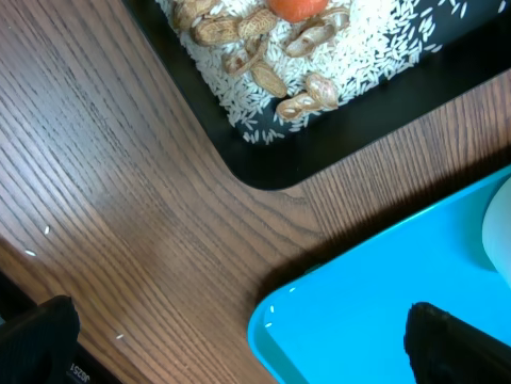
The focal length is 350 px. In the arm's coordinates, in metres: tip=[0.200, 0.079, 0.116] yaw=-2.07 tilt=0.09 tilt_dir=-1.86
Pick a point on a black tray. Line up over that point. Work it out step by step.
Black tray: at (495, 41)
Going straight down, the gripper lands at: (223, 162)
Gap right in the picture ≈ 0.137 m
Gap up in the picture ≈ 0.068 m
Picture right, in the arm's axes = (cos(yaw), sin(yaw)) = (cos(-2.07), sin(-2.07)) = (-0.479, -0.878)
Picture up, in the arm's axes = (-sin(yaw), cos(yaw)) = (0.878, -0.479)
Move = gap right · picture right + gap up · picture up = 0.137 · (-0.479, -0.878) + 0.068 · (0.878, -0.479) = (-0.006, -0.153) m
Target = tip + move = (0.200, 0.079) + (-0.006, -0.153) = (0.194, -0.074) m
Distance to move = √((-0.006)² + (-0.153)²) = 0.153 m
Lined up before moving (within 0.02 m)? 0.153 ≥ 0.02, so no
